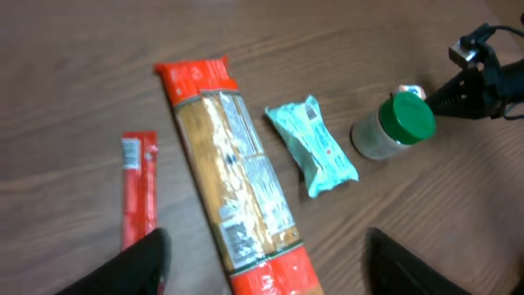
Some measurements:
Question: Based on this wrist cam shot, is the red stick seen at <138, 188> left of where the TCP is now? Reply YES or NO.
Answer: YES

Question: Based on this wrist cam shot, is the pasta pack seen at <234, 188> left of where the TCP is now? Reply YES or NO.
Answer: YES

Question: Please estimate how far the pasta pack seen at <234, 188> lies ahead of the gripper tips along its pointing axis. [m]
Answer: Looks like 0.152 metres.

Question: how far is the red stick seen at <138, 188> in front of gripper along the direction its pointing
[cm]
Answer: Approx. 14.2 centimetres.

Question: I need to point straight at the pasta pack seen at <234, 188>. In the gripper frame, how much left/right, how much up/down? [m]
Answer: You'd move 0.028 metres to the left and 0.082 metres down.

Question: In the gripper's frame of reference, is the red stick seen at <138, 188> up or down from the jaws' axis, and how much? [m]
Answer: For the arm to point straight at the red stick seen at <138, 188>, its up/down shift in gripper coordinates is 0.076 metres down.

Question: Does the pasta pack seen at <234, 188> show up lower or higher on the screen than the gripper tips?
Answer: The pasta pack seen at <234, 188> is higher in the photo.

